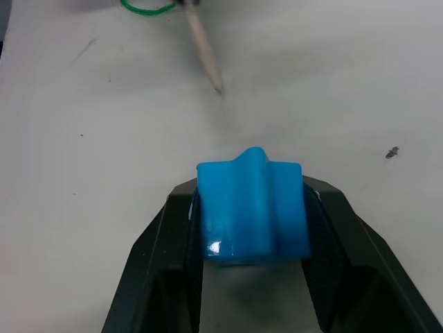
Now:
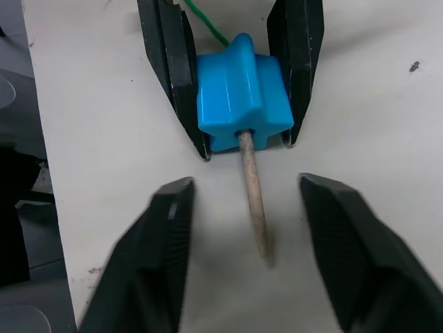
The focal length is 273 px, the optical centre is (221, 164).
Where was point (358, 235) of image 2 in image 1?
on the gripper
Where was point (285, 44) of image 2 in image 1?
moved
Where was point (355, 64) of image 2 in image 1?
[327, 139]
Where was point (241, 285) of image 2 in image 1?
out of view
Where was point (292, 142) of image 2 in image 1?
moved
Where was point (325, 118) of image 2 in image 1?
hidden
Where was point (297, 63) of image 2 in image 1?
moved
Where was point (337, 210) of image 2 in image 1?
on the gripper
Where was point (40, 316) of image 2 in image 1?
out of view
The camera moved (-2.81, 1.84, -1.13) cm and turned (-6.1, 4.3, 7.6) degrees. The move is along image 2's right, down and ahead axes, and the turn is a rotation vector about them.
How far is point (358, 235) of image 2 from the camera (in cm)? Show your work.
Match in image 1: it moves with the camera, so can't triangulate
Depth by eye ≈ 6.4 cm
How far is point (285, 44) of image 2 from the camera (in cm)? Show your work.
Match in image 1: it moved, so can't triangulate
Depth by eye ≈ 9.2 cm
